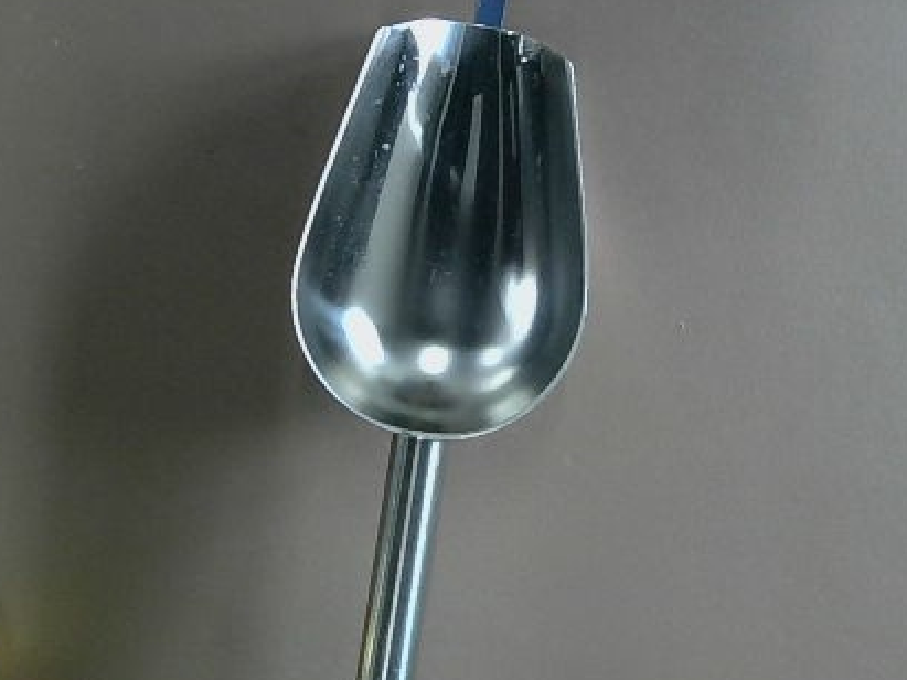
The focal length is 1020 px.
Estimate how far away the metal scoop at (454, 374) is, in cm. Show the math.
True size ≈ 8.1 cm
Edges: (316, 374), (561, 374)
Apparent size = 561 - 316 = 245 px
Depth = focal length × true size / apparent size = 1020 × 8.1 / 245 = 33.7 cm
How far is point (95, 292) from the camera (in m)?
0.383
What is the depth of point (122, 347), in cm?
38.3
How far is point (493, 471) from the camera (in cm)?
38.5
